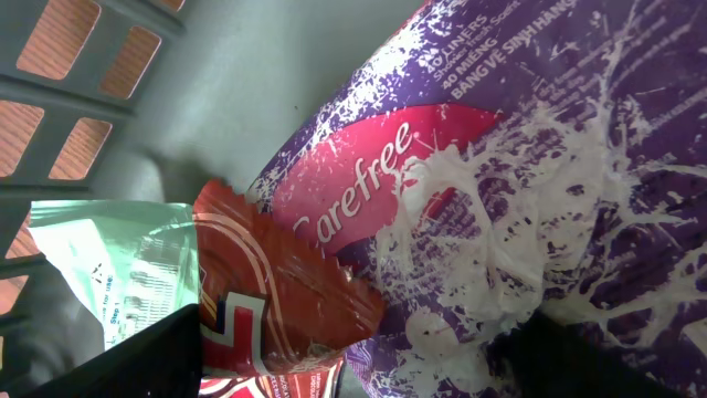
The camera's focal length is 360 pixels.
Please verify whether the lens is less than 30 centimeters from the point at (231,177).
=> Yep.
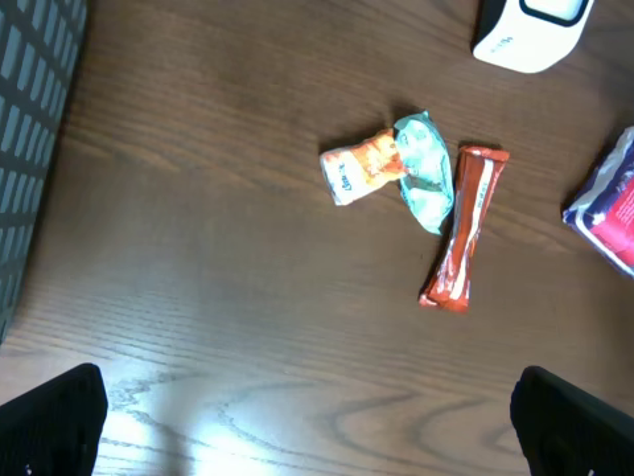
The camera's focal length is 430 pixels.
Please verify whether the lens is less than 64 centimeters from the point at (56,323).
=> Yep.
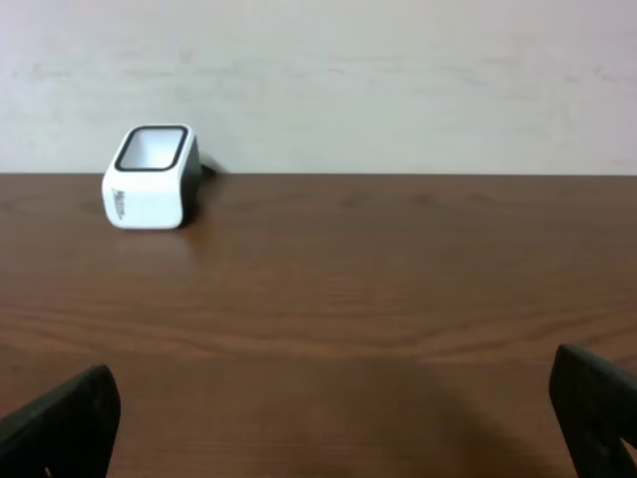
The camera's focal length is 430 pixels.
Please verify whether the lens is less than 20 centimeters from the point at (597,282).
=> Nope.
